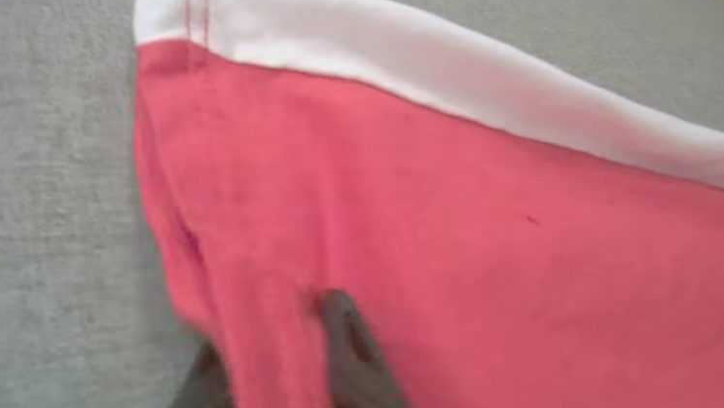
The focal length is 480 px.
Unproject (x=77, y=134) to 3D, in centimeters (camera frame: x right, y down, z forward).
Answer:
(-6.2, -1.6, 9.9)

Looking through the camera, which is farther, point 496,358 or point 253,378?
point 496,358

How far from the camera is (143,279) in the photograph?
0.087 m

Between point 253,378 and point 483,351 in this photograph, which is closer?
point 253,378

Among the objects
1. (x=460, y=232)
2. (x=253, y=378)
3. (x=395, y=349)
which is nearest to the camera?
(x=253, y=378)

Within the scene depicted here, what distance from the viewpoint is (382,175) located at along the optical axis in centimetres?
11.7

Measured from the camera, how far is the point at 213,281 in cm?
8.3

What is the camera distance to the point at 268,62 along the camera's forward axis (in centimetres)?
12.5

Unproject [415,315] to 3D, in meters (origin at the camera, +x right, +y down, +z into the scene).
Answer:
(0.011, 0.023, 0.098)

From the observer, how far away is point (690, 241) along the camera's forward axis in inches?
5.67

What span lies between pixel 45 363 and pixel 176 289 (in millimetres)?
26

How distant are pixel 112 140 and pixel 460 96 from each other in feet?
0.307

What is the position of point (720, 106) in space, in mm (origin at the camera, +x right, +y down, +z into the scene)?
(164, -44, 248)

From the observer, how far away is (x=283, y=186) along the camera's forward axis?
0.340ft

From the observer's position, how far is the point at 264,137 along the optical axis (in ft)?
0.361

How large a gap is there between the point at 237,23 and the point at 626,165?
122mm

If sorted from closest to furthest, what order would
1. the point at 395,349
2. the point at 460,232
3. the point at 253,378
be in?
the point at 253,378 < the point at 395,349 < the point at 460,232

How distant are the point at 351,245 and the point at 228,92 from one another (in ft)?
0.159

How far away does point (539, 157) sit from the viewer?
0.479 ft

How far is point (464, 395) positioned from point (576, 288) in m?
0.044

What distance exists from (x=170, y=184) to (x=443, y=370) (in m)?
0.067

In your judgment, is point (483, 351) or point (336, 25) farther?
point (336, 25)

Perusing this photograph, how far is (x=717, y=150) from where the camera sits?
0.163 meters
